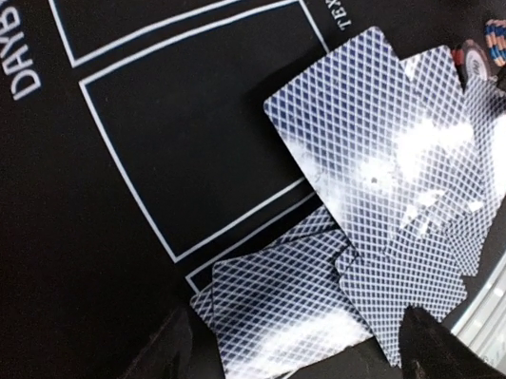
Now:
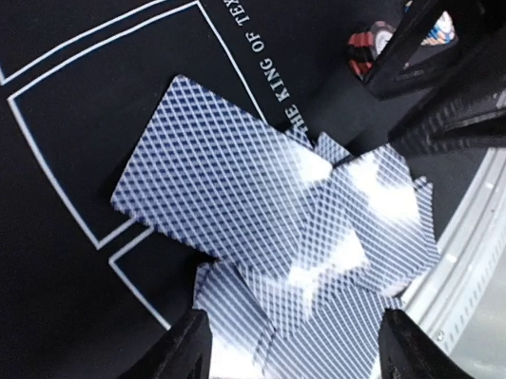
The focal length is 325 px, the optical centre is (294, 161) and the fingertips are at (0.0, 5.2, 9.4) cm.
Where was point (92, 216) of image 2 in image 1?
[172, 228]
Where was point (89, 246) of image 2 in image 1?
[167, 259]
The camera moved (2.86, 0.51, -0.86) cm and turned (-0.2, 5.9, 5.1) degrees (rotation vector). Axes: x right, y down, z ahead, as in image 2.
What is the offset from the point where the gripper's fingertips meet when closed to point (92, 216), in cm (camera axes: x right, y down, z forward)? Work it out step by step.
Match in image 1: (172, 228)
Lens distortion: too large to triangulate
Depth by eye ≈ 10.9 cm
Right of the camera ≈ -7.9 cm
Down from the camera ≈ 2.1 cm
Offset = (right, down, depth) - fingertips = (-7.9, 2.1, 10.9) - (0.0, 5.2, 9.4) = (-7.9, -3.1, 1.5) cm
Between the fingers? no
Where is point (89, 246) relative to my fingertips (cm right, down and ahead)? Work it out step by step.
Match in image 1: (167, 259)
Lens distortion: too large to triangulate
Depth by eye ≈ 10.8 cm
Right of the camera ≈ -8.1 cm
Down from the camera ≈ 3.4 cm
Offset = (right, down, depth) - fingertips = (-8.1, 3.4, 10.8) - (0.0, 5.2, 9.4) = (-8.1, -1.8, 1.4) cm
Between the fingers? no
